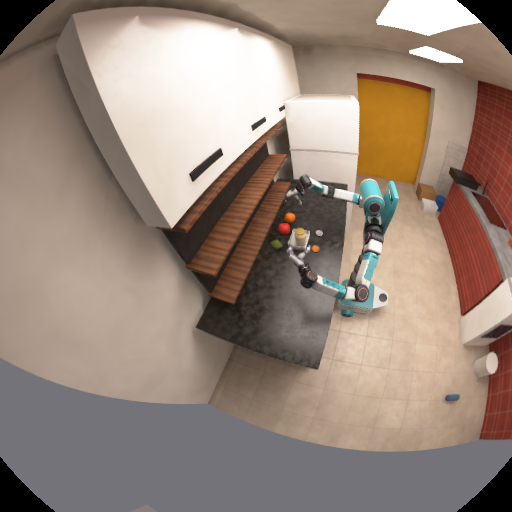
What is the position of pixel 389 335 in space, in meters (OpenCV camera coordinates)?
(1.456, 0.867, 1.670)

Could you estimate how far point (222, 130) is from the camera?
835 millimetres

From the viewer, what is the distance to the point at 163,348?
3.401ft

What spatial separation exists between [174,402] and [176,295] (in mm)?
918

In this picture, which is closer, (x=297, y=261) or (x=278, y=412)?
(x=297, y=261)

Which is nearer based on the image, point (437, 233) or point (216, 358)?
point (216, 358)

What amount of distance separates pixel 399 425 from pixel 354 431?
49.5 centimetres

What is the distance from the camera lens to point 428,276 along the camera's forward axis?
1920 millimetres

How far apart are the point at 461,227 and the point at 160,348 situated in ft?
12.22

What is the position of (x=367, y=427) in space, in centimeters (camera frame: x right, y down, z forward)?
(106.5, 163.9, 113.8)

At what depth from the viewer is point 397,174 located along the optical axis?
3185 mm

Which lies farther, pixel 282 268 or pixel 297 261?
pixel 282 268

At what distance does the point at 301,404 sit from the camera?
1477 mm

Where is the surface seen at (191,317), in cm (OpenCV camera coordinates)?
(-45.1, 43.0, 127.5)

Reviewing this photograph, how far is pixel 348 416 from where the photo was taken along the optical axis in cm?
127.7

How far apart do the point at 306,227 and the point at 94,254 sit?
148.8cm

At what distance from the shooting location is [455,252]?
5.957 feet

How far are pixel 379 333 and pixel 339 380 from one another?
2.200ft

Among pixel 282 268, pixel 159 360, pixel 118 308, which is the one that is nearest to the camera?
pixel 118 308

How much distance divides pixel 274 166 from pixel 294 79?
144.6 cm

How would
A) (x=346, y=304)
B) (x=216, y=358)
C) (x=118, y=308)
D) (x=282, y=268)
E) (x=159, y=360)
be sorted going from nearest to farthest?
1. (x=118, y=308)
2. (x=159, y=360)
3. (x=282, y=268)
4. (x=216, y=358)
5. (x=346, y=304)

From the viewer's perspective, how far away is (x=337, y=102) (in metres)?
1.30

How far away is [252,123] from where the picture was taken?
1.08 m
